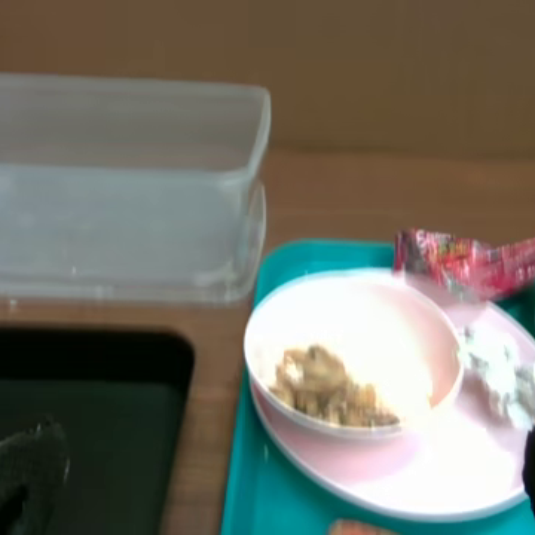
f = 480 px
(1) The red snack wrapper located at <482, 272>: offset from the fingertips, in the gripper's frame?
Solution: 5.5 in to the right, 3.5 in down, 10.0 in forward
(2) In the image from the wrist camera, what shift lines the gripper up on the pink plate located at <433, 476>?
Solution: 2.8 in to the right, 5.2 in down
